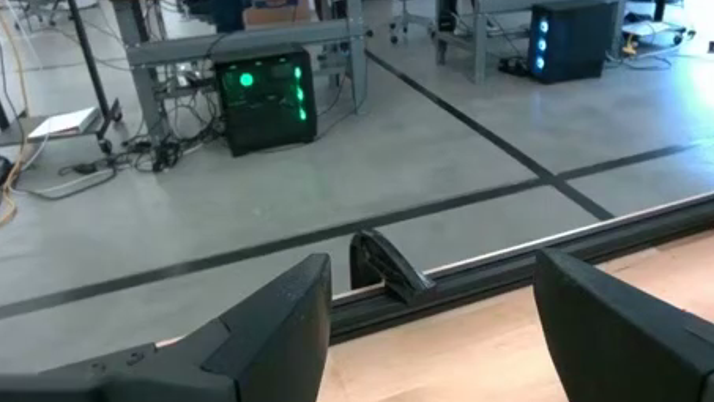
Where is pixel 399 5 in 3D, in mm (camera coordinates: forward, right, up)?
(5091, 438, 1981)

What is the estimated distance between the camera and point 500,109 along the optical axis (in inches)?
115.44

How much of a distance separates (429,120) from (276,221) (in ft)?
3.943

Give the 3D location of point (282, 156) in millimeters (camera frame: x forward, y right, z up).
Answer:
(2625, -372, 227)

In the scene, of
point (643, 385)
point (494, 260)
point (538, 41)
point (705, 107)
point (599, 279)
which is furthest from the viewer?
point (538, 41)

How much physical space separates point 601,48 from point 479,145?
1.379 meters

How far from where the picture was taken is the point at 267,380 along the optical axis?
6.9 cm

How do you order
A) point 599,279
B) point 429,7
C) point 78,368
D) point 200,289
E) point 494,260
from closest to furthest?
point 599,279
point 78,368
point 494,260
point 200,289
point 429,7

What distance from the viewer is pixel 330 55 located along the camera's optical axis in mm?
3109

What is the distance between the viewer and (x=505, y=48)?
3.606 meters

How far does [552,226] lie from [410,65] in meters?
2.327

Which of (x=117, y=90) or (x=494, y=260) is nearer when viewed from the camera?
(x=494, y=260)

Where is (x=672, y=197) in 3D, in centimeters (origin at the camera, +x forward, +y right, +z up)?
(196.2, 125.9, 1.3)

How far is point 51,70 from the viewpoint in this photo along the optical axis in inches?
150.41

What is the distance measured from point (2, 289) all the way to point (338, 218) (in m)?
1.210

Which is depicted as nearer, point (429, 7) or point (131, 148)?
point (131, 148)

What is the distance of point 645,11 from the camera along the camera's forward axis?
4.284 m

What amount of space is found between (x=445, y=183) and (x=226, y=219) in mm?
938

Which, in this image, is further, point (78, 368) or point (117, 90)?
point (117, 90)

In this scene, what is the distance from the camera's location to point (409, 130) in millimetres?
2761

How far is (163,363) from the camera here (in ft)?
0.209

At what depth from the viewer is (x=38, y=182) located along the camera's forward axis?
2545 mm

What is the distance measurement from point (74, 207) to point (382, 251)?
2.343 m
